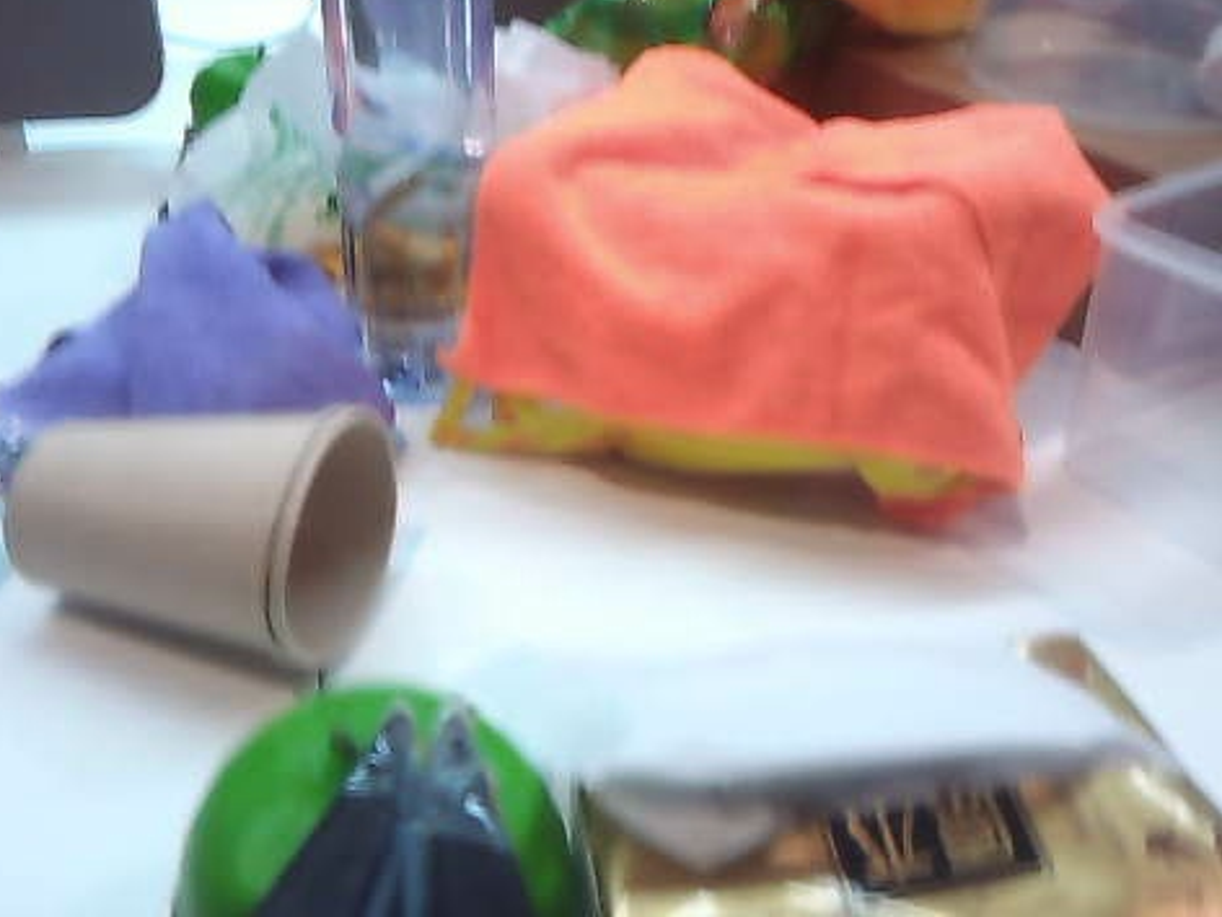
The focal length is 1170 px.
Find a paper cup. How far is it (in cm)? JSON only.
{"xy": [242, 529], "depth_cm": 29.0}
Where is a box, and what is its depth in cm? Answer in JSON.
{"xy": [1207, 423], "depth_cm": 36.2}
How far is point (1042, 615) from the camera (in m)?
0.35
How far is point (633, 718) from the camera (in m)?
0.23
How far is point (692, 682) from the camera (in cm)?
24.7
